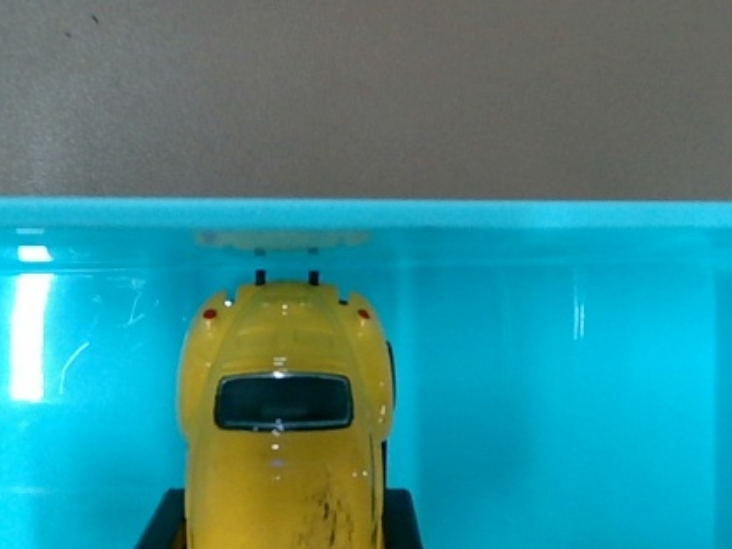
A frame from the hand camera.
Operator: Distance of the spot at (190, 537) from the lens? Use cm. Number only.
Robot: 12.4
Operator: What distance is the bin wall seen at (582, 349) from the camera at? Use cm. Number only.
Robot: 21.4
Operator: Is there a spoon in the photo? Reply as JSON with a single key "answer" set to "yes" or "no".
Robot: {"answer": "no"}
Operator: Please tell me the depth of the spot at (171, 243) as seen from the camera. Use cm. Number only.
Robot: 12.4
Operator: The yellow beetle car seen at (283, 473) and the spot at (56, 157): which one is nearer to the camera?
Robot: yellow beetle car seen at (283, 473)
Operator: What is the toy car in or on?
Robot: in a blue bin
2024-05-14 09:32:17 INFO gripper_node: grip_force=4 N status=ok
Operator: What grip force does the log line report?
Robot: 4 N
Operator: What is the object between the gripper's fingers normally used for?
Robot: playing with, or display
